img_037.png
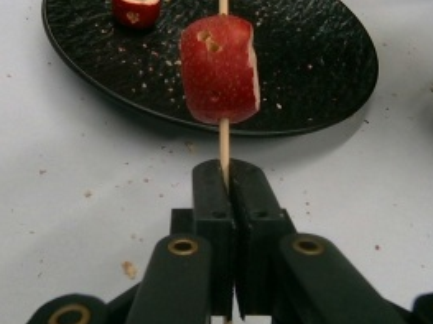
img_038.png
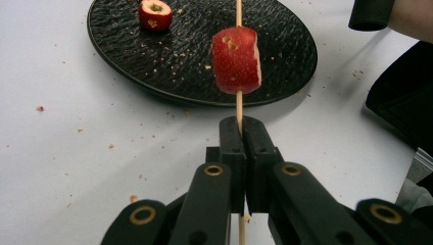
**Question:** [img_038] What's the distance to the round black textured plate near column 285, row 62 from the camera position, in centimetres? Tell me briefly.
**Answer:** Around 20.5 cm.

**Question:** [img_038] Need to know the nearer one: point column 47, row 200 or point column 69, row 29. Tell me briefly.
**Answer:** It's point column 47, row 200.

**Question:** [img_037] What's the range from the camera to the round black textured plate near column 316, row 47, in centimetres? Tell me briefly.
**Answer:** Approximately 24.7 cm.

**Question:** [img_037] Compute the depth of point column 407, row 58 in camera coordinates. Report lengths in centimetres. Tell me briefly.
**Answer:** It's roughly 28.9 cm from the lens.

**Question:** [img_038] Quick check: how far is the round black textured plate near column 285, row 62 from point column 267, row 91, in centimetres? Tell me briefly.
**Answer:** They're about 5.5 cm apart.

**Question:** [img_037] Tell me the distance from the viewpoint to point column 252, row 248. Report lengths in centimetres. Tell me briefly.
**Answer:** Roughly 7.7 cm.

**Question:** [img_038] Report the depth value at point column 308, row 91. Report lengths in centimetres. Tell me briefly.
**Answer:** Close to 20.9 cm.

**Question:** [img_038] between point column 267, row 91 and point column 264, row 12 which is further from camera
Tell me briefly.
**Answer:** point column 264, row 12

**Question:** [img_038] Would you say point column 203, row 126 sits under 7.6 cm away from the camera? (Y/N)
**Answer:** N

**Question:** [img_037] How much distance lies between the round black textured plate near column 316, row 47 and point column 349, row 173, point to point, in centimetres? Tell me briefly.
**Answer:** About 9.7 cm apart.

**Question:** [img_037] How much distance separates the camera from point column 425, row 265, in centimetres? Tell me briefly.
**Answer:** Estimated at 17.1 cm.

